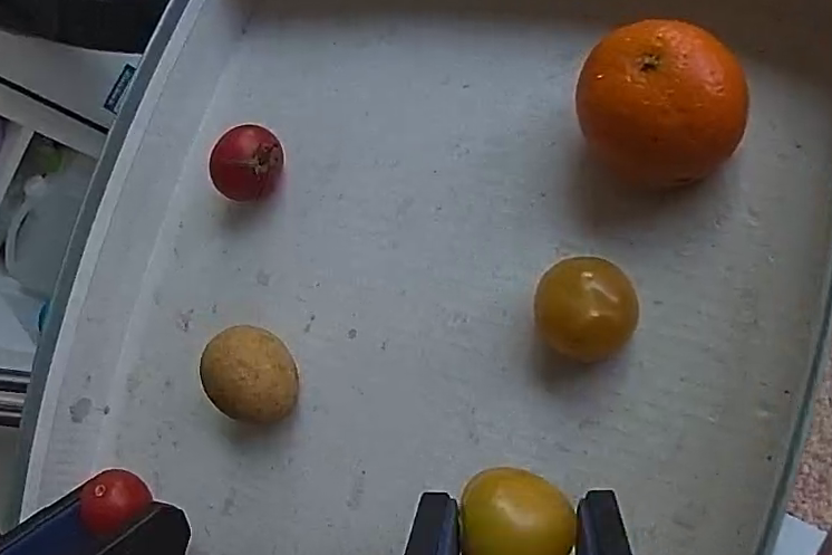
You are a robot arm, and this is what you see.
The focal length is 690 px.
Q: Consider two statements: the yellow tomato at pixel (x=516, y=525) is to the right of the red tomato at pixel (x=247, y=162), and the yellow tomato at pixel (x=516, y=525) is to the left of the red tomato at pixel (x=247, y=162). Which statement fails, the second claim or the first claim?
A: the second claim
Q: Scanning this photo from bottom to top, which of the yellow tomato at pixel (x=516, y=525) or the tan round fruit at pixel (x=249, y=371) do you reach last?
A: the tan round fruit
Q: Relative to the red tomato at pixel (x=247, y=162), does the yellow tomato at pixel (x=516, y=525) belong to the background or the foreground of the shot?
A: the foreground
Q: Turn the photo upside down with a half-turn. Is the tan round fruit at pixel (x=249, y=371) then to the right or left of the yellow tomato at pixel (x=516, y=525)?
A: right
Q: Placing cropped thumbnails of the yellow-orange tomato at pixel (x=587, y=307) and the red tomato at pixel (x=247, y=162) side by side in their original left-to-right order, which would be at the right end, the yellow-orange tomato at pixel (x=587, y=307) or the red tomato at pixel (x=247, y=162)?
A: the yellow-orange tomato
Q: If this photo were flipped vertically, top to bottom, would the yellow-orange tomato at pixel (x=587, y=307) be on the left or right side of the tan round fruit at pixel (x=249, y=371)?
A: right
